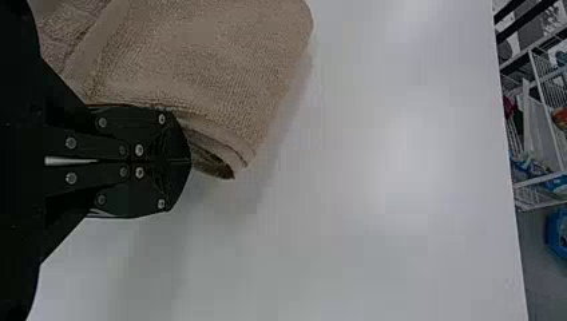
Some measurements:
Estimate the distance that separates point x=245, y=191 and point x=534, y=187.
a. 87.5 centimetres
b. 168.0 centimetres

b.

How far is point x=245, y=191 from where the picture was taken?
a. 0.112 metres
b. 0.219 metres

b.

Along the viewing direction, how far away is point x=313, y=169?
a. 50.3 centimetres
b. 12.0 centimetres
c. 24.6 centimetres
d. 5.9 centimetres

c.

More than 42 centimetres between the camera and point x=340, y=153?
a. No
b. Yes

a.

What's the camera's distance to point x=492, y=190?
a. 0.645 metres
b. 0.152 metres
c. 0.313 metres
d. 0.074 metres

c.

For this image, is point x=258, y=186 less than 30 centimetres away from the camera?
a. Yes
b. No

a.

